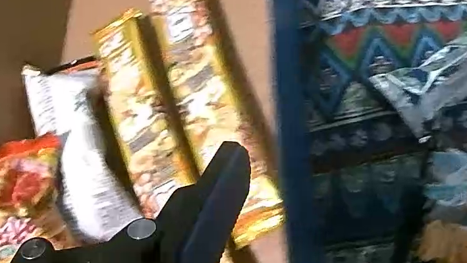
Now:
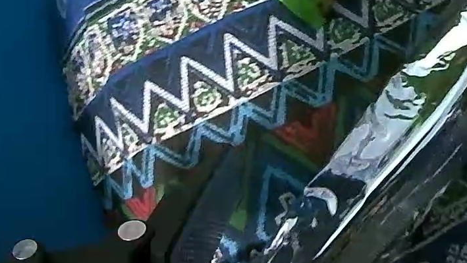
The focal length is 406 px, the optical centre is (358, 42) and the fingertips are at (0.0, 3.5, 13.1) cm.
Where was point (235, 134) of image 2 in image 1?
[412, 17]
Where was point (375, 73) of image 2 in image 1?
out of view
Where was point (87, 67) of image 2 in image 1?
out of view
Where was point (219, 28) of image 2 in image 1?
out of view
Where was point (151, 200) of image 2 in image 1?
[358, 33]
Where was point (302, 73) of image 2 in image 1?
[448, 4]
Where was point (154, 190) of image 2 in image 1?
[363, 28]
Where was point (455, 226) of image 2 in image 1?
out of view
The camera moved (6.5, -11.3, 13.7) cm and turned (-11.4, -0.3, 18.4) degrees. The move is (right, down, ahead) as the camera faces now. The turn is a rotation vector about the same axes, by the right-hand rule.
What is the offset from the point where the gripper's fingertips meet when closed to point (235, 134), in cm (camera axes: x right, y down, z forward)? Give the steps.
In image 1: (412, 17)
Lens distortion: small
Without the rotation = (412, 17) rotated by (11.4, 0.3, -18.4) degrees = (392, -82)
Parallax in y = -82 - 134 = -216 px
Pixels from centre = -82 - 42 = -124 px
Depth = (focal length * move down - pixels from centre * move ahead) / parallax = (406 * (-11.3) - (-124) * 13.7) / (-216) = (-4587.8 - (-1698.8)) / (-216) = -2889 / (-216) = 13.4 cm
Right of the camera ≈ -4.3 cm
Down from the camera ≈ 3.2 cm
Offset = (right, down, depth) - fingertips = (-4.3, 3.2, 13.4) - (0.0, 3.5, 13.1) = (-4.3, -0.3, 0.3) cm
Between the fingers? maybe
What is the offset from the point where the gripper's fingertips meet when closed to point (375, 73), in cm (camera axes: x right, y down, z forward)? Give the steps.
In image 1: out of view, so can't triangulate
Depth ≈ 14.0 cm
Right of the camera = (x - centre x) * depth / focal length = (375 - 358) * 14.0 / 406 = 0.6 cm
Down from the camera = (y - centre y) * depth / focal length = (73 - 42) * 14.0 / 406 = 1.1 cm
Offset = (right, down, depth) - fingertips = (0.6, 1.1, 14.0) - (0.0, 3.5, 13.1) = (0.6, -2.4, 0.9) cm
Between the fingers? no
